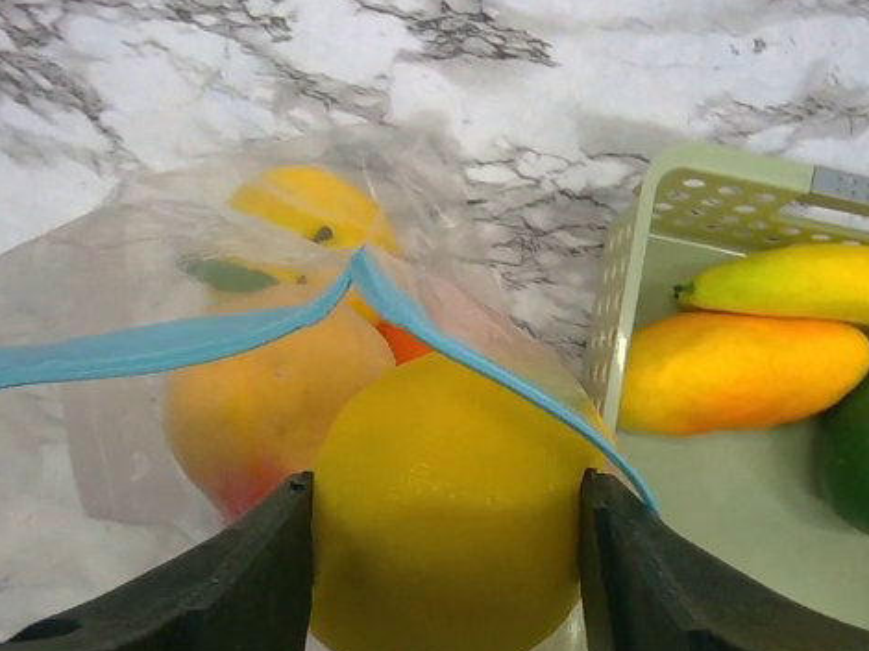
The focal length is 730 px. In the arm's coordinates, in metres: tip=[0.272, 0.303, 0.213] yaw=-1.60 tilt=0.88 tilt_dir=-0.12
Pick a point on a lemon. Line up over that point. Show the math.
Lemon: at (444, 505)
Where the gripper would land: (461, 494)
Error right in the picture ~ -0.004 m
Error up in the picture ~ 0.001 m
Picture right, in the arm's axes = (cos(yaw), sin(yaw)) = (cos(-1.60), sin(-1.60)) = (-0.029, -1.000)
Picture up, in the arm's axes = (-sin(yaw), cos(yaw)) = (1.000, -0.029)
Move = error right * picture right + error up * picture up = -0.004 * (-0.029, -1.000) + 0.001 * (1.000, -0.029) = (0.001, 0.004) m
Target = tip + move = (0.272, 0.303) + (0.001, 0.004) = (0.273, 0.307) m
Distance to move = sqrt(0.001**2 + 0.004**2) = 0.004 m
Lined up to begin with (within 0.02 m)? 0.004 < 0.02, so yes
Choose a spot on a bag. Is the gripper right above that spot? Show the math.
Bag: at (87, 463)
Where the gripper would land: (461, 494)
Error right in the picture ~ -0.158 m
Error up in the picture ~ -0.005 m, after correcting for the viewing angle (in raw pixels, the point is above the landing spot)
Picture right, in the arm's axes = (cos(yaw), sin(yaw)) = (cos(-1.60), sin(-1.60)) = (-0.029, -1.000)
Picture up, in the arm's axes = (-sin(yaw), cos(yaw)) = (1.000, -0.029)
Move = error right * picture right + error up * picture up = -0.158 * (-0.029, -1.000) + (-0.005) * (1.000, -0.029) = (0.000, 0.158) m
Target = tip + move = (0.272, 0.303) + (0.000, 0.158) = (0.272, 0.461) m
Distance to move = sqrt(0.000**2 + 0.158**2) = 0.158 m
Lined up (within 0.02 m)? 0.158 >= 0.02, so no
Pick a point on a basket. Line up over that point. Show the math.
Basket: at (712, 204)
Where the gripper would land: (461, 494)
Error right in the picture ~ 0.115 m
Error up in the picture ~ 0.099 m
Picture right, in the arm's axes = (cos(yaw), sin(yaw)) = (cos(-1.60), sin(-1.60)) = (-0.029, -1.000)
Picture up, in the arm's axes = (-sin(yaw), cos(yaw)) = (1.000, -0.029)
Move = error right * picture right + error up * picture up = 0.115 * (-0.029, -1.000) + 0.099 * (1.000, -0.029) = (0.096, -0.118) m
Target = tip + move = (0.272, 0.303) + (0.096, -0.118) = (0.368, 0.185) m
Distance to move = sqrt(0.096**2 + (-0.118)**2) = 0.152 m
Lined up to begin with (within 0.02 m)? 0.152 >= 0.02, so no
